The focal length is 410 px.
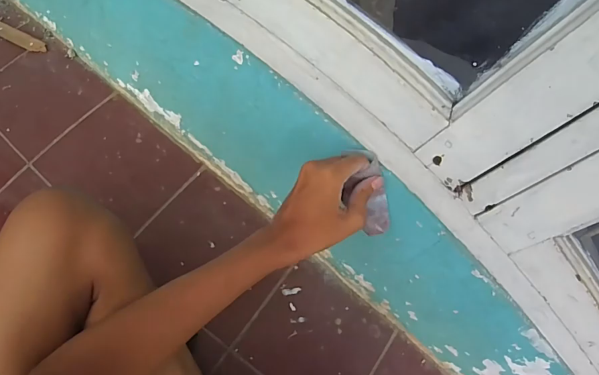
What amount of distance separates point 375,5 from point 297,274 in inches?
15.32

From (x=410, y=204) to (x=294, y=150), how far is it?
0.485 ft

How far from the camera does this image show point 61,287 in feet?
0.987

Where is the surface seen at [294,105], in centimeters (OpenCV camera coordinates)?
(-0.5, -9.0, 44.3)

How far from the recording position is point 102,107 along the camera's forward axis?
600 millimetres

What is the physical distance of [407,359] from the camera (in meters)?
0.606

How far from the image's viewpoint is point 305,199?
39.6 cm

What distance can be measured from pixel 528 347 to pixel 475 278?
0.141 metres

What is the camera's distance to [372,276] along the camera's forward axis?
0.577 meters

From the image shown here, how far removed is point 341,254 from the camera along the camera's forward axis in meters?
0.587

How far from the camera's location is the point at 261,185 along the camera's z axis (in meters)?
0.579

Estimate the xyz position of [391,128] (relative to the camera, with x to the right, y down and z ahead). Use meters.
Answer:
(0.088, -0.059, 0.391)

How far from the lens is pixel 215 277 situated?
36.4cm

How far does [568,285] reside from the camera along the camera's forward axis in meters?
0.358

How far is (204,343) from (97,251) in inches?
9.40

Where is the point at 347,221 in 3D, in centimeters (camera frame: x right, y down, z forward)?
(4.7, 3.3, 40.0)

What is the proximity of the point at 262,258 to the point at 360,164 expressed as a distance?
0.445ft
